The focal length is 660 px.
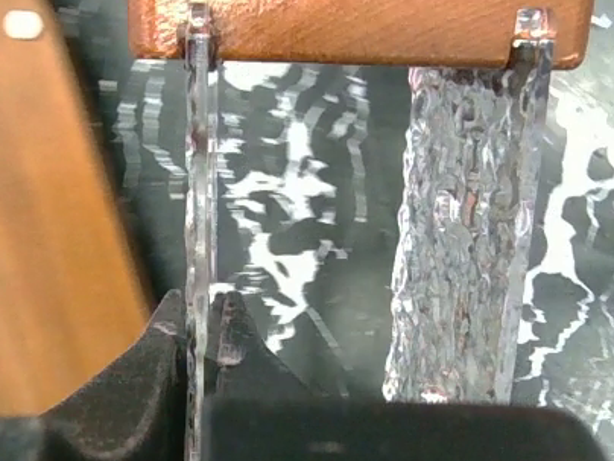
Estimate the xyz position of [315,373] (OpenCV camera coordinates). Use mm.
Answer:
(3, 59, 275)

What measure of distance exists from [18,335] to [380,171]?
0.572ft

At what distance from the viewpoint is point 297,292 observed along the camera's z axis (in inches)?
10.76

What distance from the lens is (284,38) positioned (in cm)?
10.3

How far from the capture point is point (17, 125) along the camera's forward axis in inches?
10.68

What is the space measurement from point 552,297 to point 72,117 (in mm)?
198

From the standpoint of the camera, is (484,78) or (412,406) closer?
(412,406)

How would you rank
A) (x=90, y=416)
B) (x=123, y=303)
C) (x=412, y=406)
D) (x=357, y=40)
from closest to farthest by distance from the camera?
(x=412, y=406) < (x=90, y=416) < (x=357, y=40) < (x=123, y=303)

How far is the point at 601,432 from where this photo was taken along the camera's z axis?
9.77 inches

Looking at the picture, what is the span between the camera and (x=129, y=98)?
28.3 centimetres

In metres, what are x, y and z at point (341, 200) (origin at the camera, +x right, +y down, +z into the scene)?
(0.013, -0.012, 0.263)

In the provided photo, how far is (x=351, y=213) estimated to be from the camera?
263mm

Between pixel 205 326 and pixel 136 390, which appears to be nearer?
pixel 136 390

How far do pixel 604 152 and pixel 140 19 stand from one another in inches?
7.30

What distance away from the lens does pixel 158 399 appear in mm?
82

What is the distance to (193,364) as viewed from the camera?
3.89 inches

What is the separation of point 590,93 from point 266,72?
4.64 inches

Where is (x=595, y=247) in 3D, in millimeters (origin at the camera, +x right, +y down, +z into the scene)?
(100, 6, 241)

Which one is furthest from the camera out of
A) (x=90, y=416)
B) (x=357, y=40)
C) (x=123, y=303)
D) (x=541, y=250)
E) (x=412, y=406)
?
(x=123, y=303)

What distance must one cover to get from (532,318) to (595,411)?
0.04 metres

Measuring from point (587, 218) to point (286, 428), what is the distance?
0.23 meters

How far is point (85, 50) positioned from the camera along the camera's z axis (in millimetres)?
286

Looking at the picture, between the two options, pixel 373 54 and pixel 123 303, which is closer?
pixel 373 54
